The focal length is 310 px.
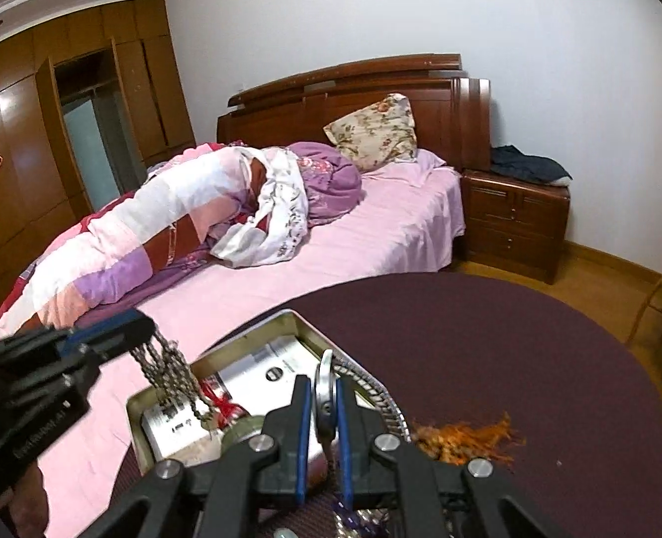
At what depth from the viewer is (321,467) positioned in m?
0.18

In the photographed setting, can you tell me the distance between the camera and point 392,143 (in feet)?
4.32

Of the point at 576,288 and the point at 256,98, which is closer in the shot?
the point at 576,288

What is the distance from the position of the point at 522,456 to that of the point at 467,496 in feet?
0.65

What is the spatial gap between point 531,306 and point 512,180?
116.4 centimetres

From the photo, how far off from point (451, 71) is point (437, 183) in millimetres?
717

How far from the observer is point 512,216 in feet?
4.01

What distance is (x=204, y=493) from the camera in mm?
55

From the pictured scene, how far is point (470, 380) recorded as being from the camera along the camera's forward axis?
256mm

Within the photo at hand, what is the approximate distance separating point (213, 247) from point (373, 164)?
0.85 meters

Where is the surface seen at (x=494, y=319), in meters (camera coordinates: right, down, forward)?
(0.191, 0.054, 0.315)

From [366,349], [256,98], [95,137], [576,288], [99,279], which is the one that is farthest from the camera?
[95,137]

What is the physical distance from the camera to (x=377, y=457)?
70mm

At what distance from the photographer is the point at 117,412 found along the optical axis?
16.58 inches

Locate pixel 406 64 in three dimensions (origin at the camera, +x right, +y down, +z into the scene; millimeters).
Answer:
(410, -1111, 1333)

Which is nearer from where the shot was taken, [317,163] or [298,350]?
[298,350]

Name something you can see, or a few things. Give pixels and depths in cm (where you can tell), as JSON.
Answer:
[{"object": "tin", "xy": [139, 415], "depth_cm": 23.0}, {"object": "pink bed", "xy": [353, 246], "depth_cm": 84.2}, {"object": "dark metal bead chain", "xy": [174, 380]}, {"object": "silver wristwatch", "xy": [324, 390], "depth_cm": 10.5}, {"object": "green bangle", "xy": [248, 425]}, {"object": "watch band", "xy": [373, 390]}]

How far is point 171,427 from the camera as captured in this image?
236mm
